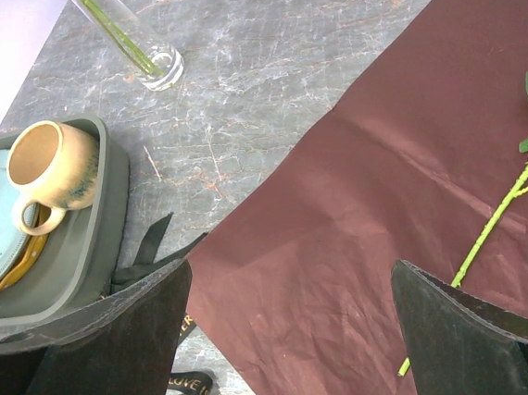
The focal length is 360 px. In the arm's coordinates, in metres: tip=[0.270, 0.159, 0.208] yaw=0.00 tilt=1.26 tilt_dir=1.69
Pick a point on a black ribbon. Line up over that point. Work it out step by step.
Black ribbon: pixel (194, 384)
Going straight down, the gripper lands at: (367, 317)
Gap right in the picture: about -0.161 m
Gap up in the picture: about -0.055 m
Picture right, in the arm's axes = (cos(yaw), sin(yaw)) = (cos(0.00), sin(0.00)) = (1.000, 0.000)
Picture up, in the arm's axes = (-sin(yaw), cos(yaw)) = (0.000, 1.000)
Move = gap right * picture right + gap up * picture up = -0.161 * (1.000, 0.000) + (-0.055) * (0.000, 1.000) = (-0.161, -0.055) m
New position = tip + move = (0.270, 0.159) + (-0.161, -0.055) = (0.109, 0.104) m
Length of the move = sqrt((-0.161)^2 + (-0.055)^2) = 0.170 m
Lined up to begin with (within 0.02 m)? 0.170 >= 0.02, so no
